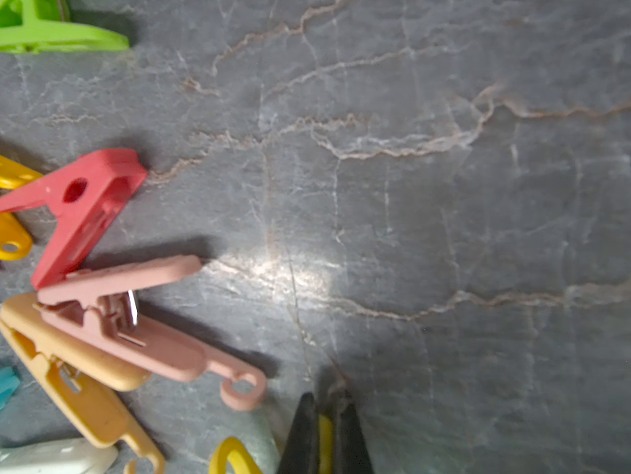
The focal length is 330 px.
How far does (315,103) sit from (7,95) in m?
0.11

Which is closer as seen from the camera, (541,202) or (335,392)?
(541,202)

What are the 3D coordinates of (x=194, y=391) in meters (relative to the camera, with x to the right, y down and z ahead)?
(-0.041, 0.048, 0.113)

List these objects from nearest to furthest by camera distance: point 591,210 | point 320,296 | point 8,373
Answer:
point 591,210 < point 320,296 < point 8,373

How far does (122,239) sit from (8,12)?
0.07 meters

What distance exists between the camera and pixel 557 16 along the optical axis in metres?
0.06

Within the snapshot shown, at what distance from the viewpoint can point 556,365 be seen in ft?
0.25

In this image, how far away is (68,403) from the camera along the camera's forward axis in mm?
114

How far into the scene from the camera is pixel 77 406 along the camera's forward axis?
11.5 centimetres

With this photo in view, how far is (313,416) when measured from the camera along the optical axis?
0.284ft

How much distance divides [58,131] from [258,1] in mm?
77

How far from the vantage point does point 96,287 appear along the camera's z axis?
0.313ft

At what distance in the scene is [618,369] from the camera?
0.242ft

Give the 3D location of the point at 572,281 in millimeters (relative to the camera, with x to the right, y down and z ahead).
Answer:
(57, 9, 72)

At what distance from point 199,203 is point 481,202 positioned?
74 mm

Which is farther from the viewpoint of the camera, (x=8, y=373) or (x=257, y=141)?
(x=8, y=373)

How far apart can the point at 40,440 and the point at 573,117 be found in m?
0.22

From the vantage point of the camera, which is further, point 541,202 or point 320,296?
point 320,296

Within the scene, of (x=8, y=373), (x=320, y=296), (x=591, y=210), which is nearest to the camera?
(x=591, y=210)

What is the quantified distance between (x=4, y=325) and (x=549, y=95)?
0.558 feet

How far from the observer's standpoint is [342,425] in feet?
0.27

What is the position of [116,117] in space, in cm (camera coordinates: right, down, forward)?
(-5.9, -3.3, 9.7)

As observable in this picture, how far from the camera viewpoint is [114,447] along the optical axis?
0.13m
